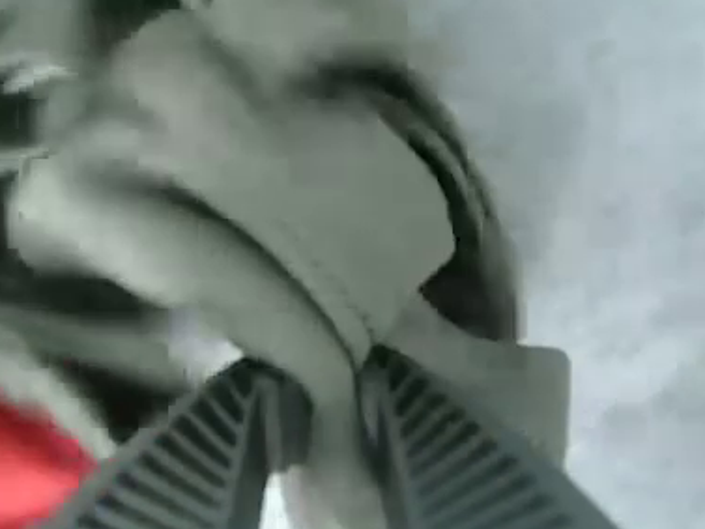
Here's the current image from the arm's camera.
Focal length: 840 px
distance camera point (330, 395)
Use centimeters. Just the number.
12.1
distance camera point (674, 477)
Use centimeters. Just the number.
23.3
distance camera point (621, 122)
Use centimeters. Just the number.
21.0
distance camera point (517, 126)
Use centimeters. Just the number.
21.2
